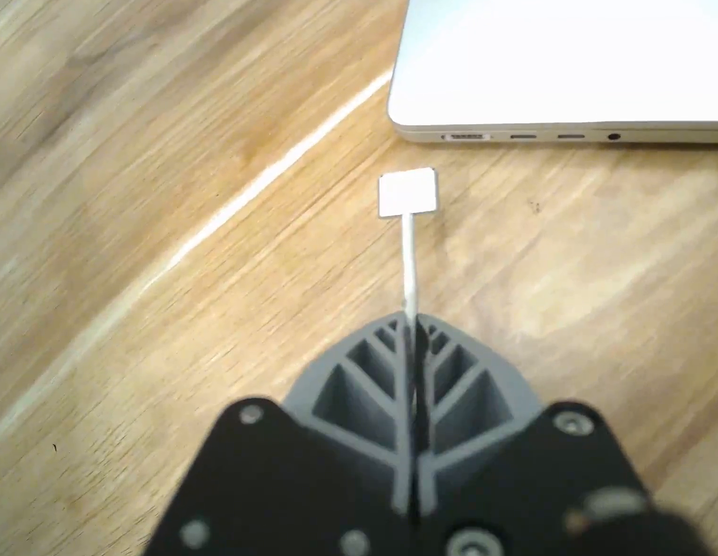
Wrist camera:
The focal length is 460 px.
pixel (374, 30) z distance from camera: 0.184 meters
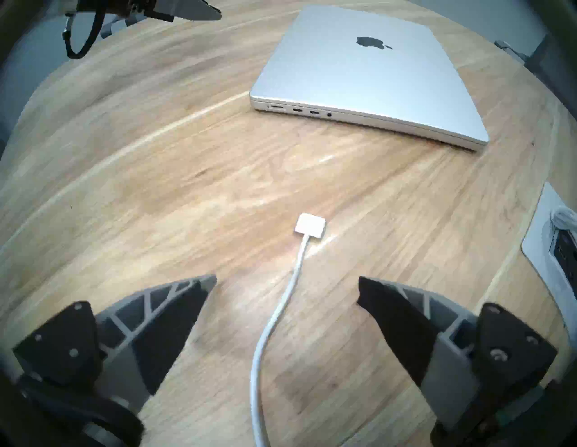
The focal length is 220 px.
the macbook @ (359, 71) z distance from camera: 0.204 meters
